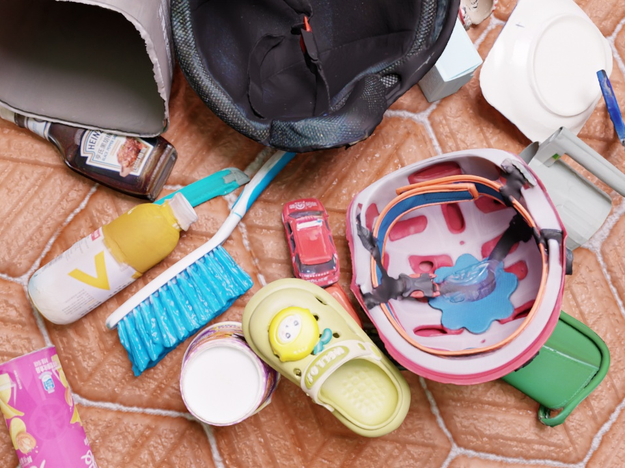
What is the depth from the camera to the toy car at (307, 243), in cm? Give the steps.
Edges: (302, 198), (323, 287)
Physical size across the view ≈ 9.9 cm
Size in pixels = √((323 - 302)² + (287 - 198)²) = 91 px
Focal length ≈ 600 px
Depth = focal length × physical size / size in pixels = 600 × 9.9 / 91 = 65.3 cm
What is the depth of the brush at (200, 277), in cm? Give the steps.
Edges: (117, 330), (294, 155)
Physical size across the view ≈ 27.7 cm
Size in pixels = √((294 - 117)² + (330 - 155)²) = 249 px
Depth = focal length × physical size / size in pixels = 600 × 27.7 / 249 = 66.7 cm
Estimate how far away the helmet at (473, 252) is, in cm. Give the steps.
Edges: (459, 150), (458, 385)
Physical size across the view ≈ 23.9 cm
Size in pixels = √((459 - 458)² + (385 - 150)²) = 235 px
Depth = focal length × physical size / size in pixels = 600 × 23.9 / 235 = 61.0 cm
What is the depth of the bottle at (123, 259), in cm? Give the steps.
Edges: (36, 309), (190, 203)
Physical size across the view ≈ 20.1 cm
Size in pixels = √((190 - 36)² + (309 - 203)²) = 187 px
Depth = focal length × physical size / size in pixels = 600 × 20.1 / 187 = 64.5 cm
